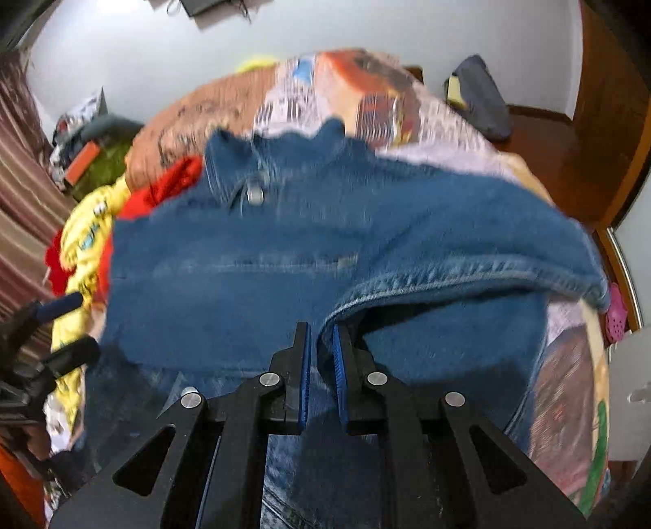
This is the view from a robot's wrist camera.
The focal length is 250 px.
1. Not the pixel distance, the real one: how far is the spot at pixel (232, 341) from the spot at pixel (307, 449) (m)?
I get 0.094m.
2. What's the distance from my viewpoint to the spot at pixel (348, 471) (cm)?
The depth is 10.2cm.
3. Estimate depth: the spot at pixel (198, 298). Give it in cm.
Around 20.4cm.
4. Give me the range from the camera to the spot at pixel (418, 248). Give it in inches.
About 5.0in from the camera.
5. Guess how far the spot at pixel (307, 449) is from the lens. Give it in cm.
Close to 11.6cm.
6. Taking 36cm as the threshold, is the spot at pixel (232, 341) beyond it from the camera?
no
